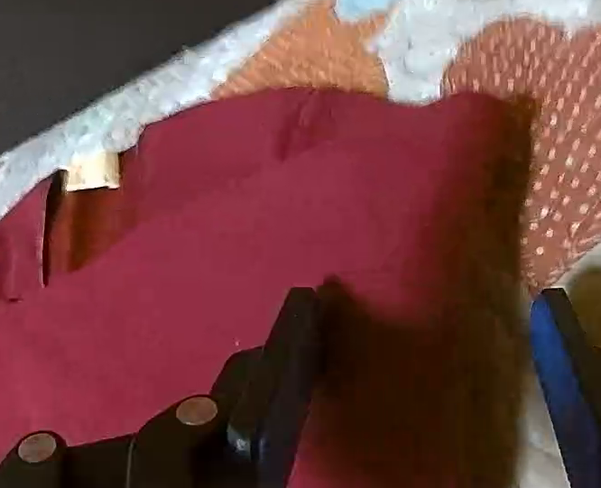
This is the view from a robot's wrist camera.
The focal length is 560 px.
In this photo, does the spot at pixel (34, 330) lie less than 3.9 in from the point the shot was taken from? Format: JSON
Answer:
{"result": false}
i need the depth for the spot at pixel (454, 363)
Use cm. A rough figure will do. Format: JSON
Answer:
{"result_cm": 13}
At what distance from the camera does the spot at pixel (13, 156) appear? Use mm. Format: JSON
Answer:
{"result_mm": 460}
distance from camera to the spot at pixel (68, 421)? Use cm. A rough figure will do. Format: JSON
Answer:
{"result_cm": 20}
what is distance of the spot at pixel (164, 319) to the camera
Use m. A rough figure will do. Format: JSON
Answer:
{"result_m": 0.18}
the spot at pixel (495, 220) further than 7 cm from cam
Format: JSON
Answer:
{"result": true}
